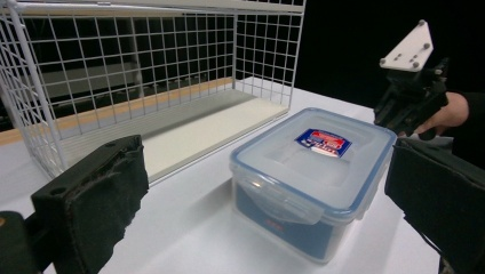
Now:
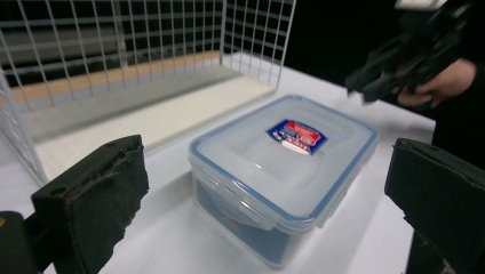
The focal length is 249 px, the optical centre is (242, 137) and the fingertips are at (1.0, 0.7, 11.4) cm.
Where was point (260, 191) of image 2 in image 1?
[301, 189]
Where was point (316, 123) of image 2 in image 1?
[338, 131]
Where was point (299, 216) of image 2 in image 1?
[340, 208]
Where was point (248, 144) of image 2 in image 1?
[281, 151]
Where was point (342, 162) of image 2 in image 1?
[369, 163]
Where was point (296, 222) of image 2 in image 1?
[339, 213]
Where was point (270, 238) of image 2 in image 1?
[313, 233]
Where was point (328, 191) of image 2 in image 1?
[362, 186]
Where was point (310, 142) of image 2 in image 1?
[336, 146]
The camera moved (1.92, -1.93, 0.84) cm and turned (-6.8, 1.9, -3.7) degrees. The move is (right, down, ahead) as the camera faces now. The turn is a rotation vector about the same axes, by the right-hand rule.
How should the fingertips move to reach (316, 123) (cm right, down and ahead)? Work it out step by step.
In image 1: (338, 131)
Lens distortion: small
Corrected for the turn = (338, 131) rotated by (6.8, -1.9, 3.7) degrees = (331, 107)
Shift in y = 107 - 123 = -16 px
Pixels from centre = 107 - 137 = -30 px
Depth = (focal length · move down - pixels from centre · move ahead) / shift = (249 · (-1.93) - (-30) · 0.84) / (-16) = (-480.57 - (-25.2)) / (-16) = -455.37 / (-16) = 28.5 cm
Right of the camera = (x - centre x) · depth / focal length = (316 - 242) · 28.5 / 249 = 8.5 cm
Down from the camera = (y - centre y) · depth / focal length = (123 - 137) · 28.5 / 249 = -1.6 cm
From the fingertips = (right, down, depth) - fingertips = (8.5, -1.6, 28.5) - (1.0, 0.7, 11.4) = (7.5, -2.3, 17.1) cm
Would the fingertips close on that exact spot? no
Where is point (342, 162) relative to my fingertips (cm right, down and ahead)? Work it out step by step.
In image 1: (369, 163)
Lens distortion: small
Corrected for the turn = (369, 163) rotated by (6.8, -1.9, 3.7) degrees = (357, 141)
Shift in y = 141 - 162 = -21 px
Pixels from centre = 141 - 137 = 4 px
Depth = (focal length · move down - pixels from centre · move ahead) / shift = (249 · (-1.93) - 4 · 0.84) / (-21) = (-480.57 - 3.36) / (-21) = -483.93 / (-21) = 23.0 cm
Right of the camera = (x - centre x) · depth / focal length = (342 - 242) · 23.0 / 249 = 9.2 cm
Down from the camera = (y - centre y) · depth / focal length = (162 - 137) · 23.0 / 249 = 2.3 cm
From the fingertips = (right, down, depth) - fingertips = (9.2, 2.3, 23.0) - (1.0, 0.7, 11.4) = (8.2, 1.6, 11.6) cm
Would the fingertips close on that exact spot? no
